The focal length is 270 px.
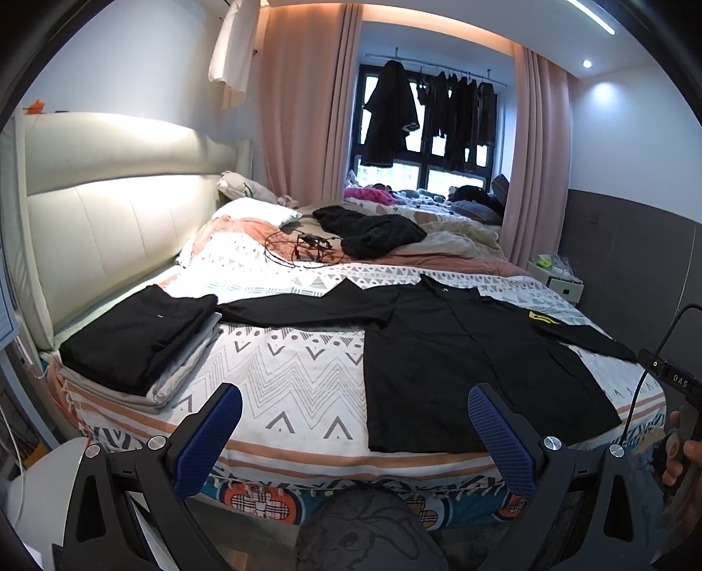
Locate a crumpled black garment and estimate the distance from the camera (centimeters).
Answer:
[373,229], 130.8 centimeters

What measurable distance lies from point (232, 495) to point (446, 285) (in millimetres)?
970

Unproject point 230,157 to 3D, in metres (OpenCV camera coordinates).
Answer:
(-0.836, -1.003, 1.503)

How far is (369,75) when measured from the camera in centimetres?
209.9

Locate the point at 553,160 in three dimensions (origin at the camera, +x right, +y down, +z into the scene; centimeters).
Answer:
(166.4, -119.2, 151.8)

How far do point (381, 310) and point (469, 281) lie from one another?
1.958ft

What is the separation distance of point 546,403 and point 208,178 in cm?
175.3

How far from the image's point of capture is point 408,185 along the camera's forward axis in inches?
106.19

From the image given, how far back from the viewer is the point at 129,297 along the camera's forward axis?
1.617 ft

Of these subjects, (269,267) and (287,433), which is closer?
(287,433)

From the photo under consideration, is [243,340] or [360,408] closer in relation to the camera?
[360,408]

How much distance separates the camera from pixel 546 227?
1754 mm

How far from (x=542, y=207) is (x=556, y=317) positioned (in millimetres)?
1412

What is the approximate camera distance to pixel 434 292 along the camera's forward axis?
35.30 inches

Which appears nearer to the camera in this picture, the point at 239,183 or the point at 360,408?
the point at 360,408

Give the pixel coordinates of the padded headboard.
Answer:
[110,220]

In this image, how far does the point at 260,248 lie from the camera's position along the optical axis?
3.456 ft

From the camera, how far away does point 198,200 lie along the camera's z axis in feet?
3.80

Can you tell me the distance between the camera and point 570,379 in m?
0.47
